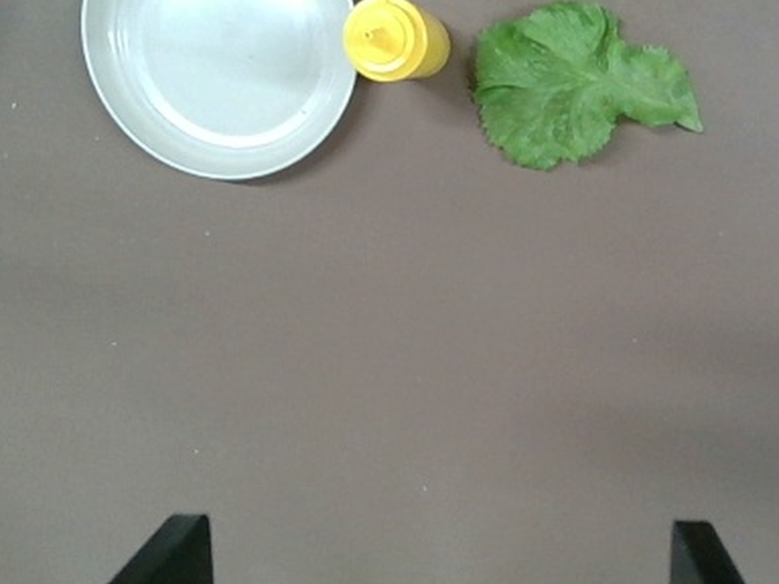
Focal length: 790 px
Prompt: To crop this photo so the yellow squeeze bottle near (394,35) is cut out but the ruffled lettuce leaf stays in, which side should be trimmed: right or left?
Response: Left.

Prompt: To check whether a tray fits between them, you run a ruler from the yellow squeeze bottle near (394,35) toward the ruffled lettuce leaf. Which way in the picture does it point, left or right?
Response: Right.

Prompt: Should the camera swing right or left to carry the beige plate near (220,33) away from the centre of the view?
Response: Right.

Prompt: If a hook dragged the beige plate near (220,33) horizontally until it reached the nearer side edge of the picture, would it move right or left?
Response: Left.

